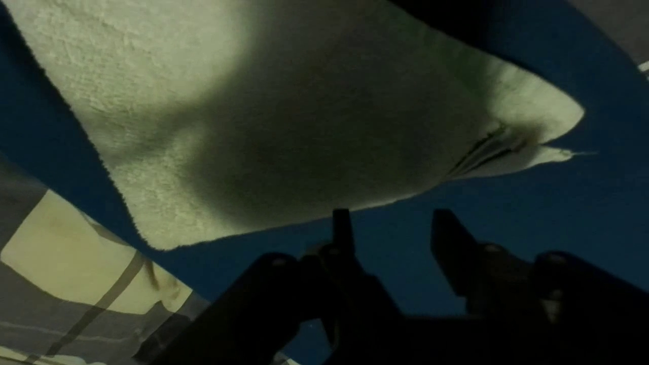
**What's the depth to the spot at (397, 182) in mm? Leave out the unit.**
188

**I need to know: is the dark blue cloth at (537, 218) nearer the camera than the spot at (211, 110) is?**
no

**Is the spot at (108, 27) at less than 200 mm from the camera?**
yes

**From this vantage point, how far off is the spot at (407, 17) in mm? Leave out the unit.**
149

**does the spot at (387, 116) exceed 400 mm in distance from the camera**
no

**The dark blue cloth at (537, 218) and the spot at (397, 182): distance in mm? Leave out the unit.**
116

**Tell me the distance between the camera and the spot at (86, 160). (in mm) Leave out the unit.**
213

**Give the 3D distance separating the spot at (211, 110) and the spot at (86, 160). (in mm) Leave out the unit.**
100

